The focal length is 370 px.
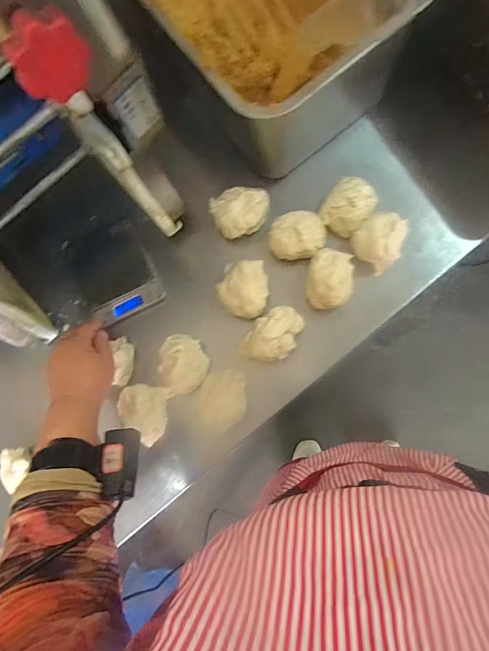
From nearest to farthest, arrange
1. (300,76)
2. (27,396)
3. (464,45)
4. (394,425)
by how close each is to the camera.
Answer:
(300,76) → (464,45) → (27,396) → (394,425)

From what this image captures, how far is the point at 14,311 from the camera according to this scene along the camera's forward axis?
1.540 feet

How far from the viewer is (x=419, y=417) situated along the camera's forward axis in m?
1.17

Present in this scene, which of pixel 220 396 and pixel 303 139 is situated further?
pixel 303 139

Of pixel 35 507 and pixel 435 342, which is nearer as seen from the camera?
pixel 35 507

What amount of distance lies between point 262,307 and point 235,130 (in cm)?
25.8

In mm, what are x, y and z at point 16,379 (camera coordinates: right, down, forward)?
(-339, 87, 577)

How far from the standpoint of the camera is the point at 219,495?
3.609 feet

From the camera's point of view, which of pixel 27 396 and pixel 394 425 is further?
pixel 394 425

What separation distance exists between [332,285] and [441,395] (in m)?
0.94

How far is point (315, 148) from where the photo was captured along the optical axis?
54.6 centimetres

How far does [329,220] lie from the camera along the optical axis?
51.2 cm

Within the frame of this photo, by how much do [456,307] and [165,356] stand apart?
3.600 feet

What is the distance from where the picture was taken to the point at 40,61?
0.787 feet

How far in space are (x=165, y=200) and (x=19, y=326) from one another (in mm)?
236

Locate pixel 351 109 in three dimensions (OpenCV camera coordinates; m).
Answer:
(0.145, -0.280, 0.523)

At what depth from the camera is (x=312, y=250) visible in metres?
0.50

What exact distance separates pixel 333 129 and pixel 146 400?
17.35 inches

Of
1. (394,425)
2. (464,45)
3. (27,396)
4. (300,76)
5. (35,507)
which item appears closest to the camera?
(35,507)

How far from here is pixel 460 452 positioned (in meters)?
1.11

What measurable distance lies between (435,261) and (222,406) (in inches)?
13.57

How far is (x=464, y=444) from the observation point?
1.11 metres

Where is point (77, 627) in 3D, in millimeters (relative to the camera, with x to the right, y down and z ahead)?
(-110, 201, 230)
